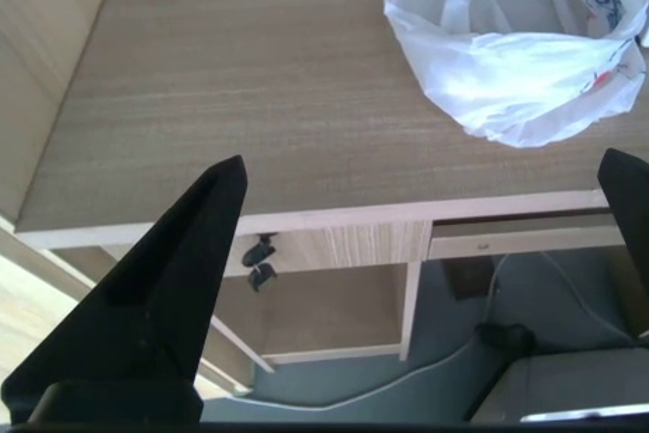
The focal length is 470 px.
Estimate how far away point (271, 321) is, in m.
0.89
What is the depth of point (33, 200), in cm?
35.8
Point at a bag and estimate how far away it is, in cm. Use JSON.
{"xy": [519, 40], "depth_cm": 31.9}
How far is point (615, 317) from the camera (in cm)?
101.1
